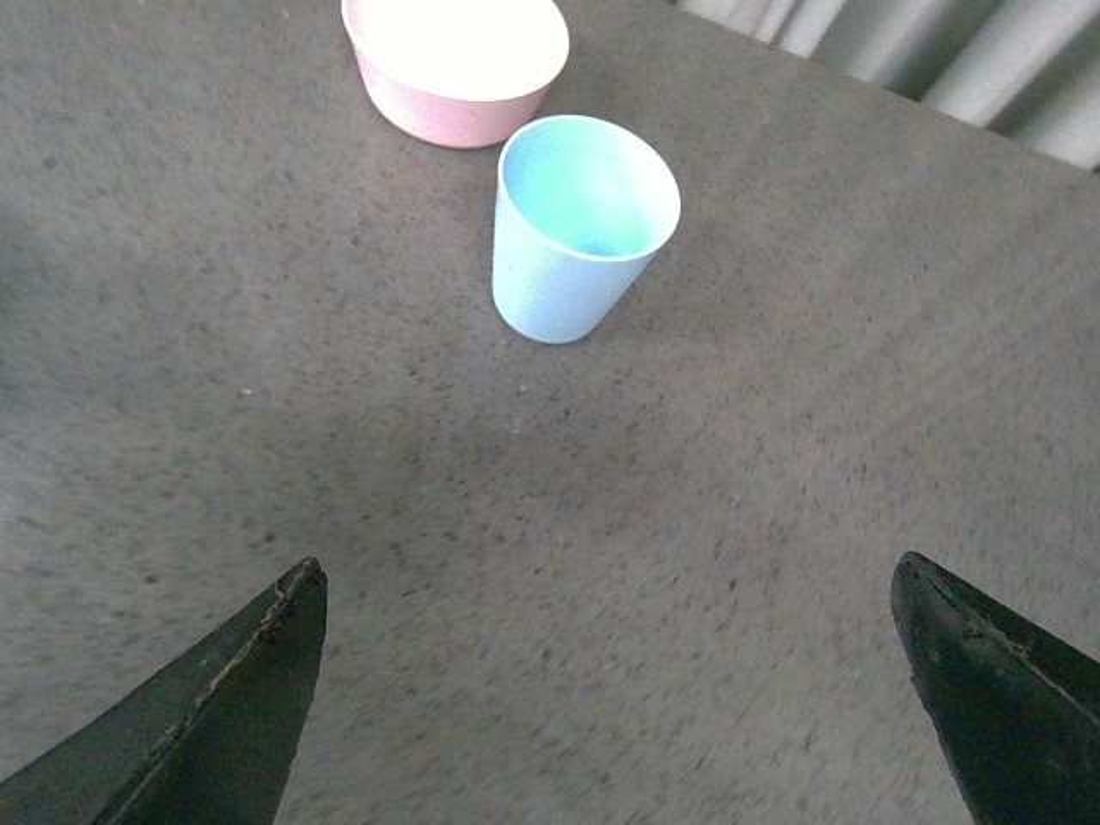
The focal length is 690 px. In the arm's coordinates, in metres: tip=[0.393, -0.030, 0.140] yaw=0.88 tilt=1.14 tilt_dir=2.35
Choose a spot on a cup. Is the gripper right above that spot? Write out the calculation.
Cup: pixel (586, 193)
Going straight down, the gripper lands at: (447, 759)
Error right in the picture ≈ 0.032 m
Error up in the picture ≈ 0.231 m
Picture right, in the arm's axes = (cos(yaw), sin(yaw)) = (cos(0.88), sin(0.88)) = (0.637, 0.771)
Picture up, in the arm's axes = (-sin(yaw), cos(yaw)) = (-0.771, 0.637)
Move = error right × picture right + error up × picture up = 0.032 × (0.637, 0.771) + 0.231 × (-0.771, 0.637) = (-0.158, 0.172) m
Target = tip + move = (0.393, -0.030) + (-0.158, 0.172) = (0.235, 0.142) m
Distance to move = √((-0.158)² + 0.172²) = 0.234 m
Lined up (within 0.02 m)? 0.234 ≥ 0.02, so no
